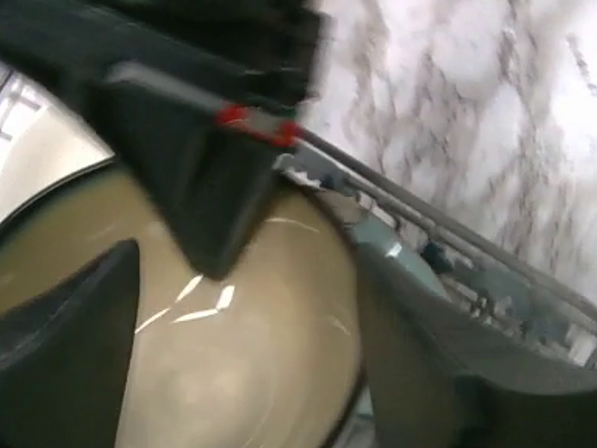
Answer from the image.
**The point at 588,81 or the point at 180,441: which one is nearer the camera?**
The point at 180,441 is nearer.

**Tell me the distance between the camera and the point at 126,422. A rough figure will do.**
Approximately 20 centimetres.

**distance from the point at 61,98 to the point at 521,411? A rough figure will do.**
approx 15 centimetres

